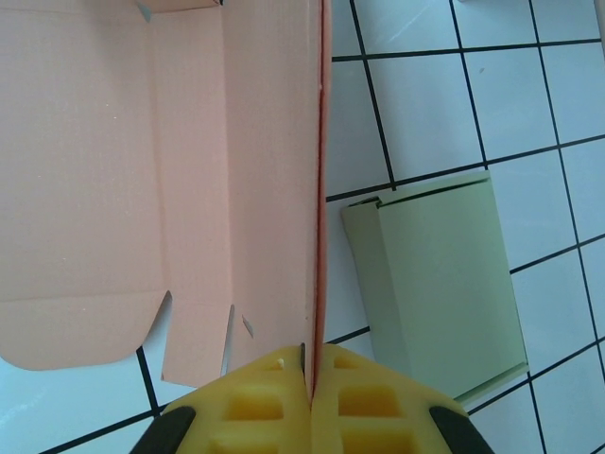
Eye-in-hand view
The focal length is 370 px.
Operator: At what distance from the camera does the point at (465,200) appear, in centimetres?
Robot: around 26.2 cm
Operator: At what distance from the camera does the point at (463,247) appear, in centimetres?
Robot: around 26.0 cm
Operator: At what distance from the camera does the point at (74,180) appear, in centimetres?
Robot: around 19.9 cm
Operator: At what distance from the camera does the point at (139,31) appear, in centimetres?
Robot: around 20.9 cm
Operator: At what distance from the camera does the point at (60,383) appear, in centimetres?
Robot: around 20.3 cm
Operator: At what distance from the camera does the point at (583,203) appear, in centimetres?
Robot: around 37.1 cm
